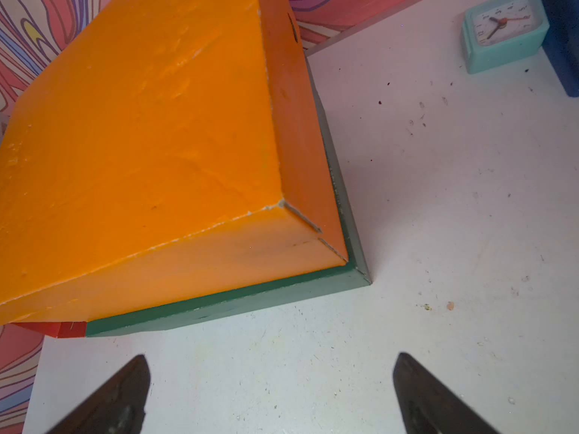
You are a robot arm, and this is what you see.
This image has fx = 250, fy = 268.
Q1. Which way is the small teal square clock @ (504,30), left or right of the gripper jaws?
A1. Right.

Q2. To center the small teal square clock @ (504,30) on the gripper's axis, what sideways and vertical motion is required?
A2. Right by 9.7 inches, up by 5.6 inches.

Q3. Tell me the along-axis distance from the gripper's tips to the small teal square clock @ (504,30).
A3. 10.6 inches.

